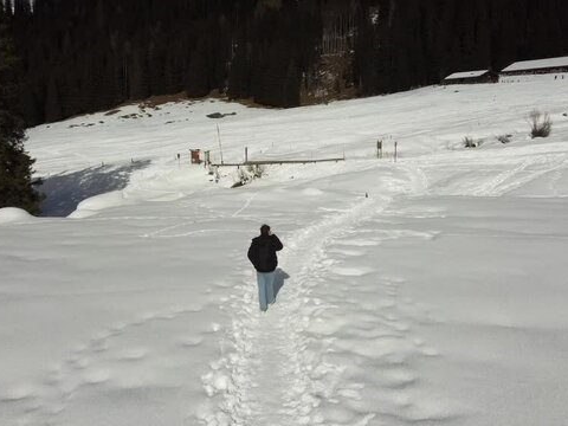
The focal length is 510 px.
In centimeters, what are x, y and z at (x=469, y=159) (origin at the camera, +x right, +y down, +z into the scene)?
(987, -287, 2698)

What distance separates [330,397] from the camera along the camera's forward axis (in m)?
5.78

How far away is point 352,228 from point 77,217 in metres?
11.3

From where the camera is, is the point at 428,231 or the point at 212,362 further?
the point at 428,231

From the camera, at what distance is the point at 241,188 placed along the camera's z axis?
2553 centimetres

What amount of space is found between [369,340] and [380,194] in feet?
49.5

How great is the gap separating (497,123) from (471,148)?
8519mm

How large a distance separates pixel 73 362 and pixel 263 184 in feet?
69.0

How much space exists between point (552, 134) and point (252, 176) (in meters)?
18.2

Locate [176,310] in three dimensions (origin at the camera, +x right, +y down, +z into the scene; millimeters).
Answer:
(-1784, 1627, 8476)

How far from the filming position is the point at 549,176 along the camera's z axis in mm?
22030

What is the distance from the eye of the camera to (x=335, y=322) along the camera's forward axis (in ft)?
25.9

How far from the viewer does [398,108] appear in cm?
5237

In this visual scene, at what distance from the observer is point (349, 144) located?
35.2 m

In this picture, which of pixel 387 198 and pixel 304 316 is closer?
pixel 304 316

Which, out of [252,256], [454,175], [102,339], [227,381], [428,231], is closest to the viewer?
[227,381]

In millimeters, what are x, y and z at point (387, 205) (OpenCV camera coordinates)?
(3905, -291, 19109)

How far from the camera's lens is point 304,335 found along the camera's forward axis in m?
7.54

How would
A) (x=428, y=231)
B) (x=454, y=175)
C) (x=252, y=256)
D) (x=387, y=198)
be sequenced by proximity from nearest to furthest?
(x=252, y=256)
(x=428, y=231)
(x=387, y=198)
(x=454, y=175)

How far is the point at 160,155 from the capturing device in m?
37.1

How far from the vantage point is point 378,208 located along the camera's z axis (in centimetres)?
1850

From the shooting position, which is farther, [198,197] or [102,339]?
[198,197]

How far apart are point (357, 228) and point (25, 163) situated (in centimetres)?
1612
